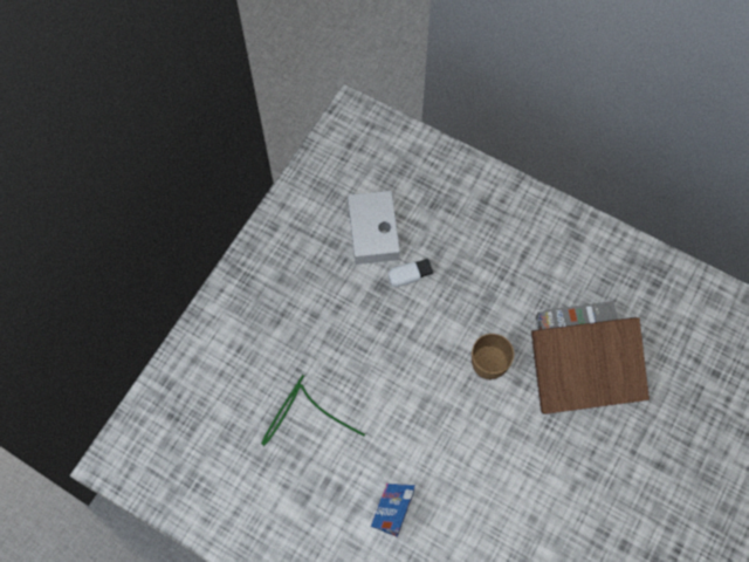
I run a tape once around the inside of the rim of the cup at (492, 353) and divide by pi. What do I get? Roughly 1.8 inches.
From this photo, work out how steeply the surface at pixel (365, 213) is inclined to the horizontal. Roughly 0°.
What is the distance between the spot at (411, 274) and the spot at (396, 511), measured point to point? Roughly 11.1 inches.
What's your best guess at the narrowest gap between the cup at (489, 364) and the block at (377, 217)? Roughly 5.6 inches.
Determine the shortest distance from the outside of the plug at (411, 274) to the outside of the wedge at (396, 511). Roughly 9.2 inches.
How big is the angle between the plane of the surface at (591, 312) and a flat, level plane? Roughly 0°.
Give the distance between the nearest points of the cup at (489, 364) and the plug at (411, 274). Roughly 4.1 inches.
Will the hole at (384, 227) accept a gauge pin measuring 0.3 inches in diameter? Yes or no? Yes.
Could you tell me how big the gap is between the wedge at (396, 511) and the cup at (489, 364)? Roughly 6.0 inches.
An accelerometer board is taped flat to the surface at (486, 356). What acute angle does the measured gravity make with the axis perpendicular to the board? Roughly 0°.
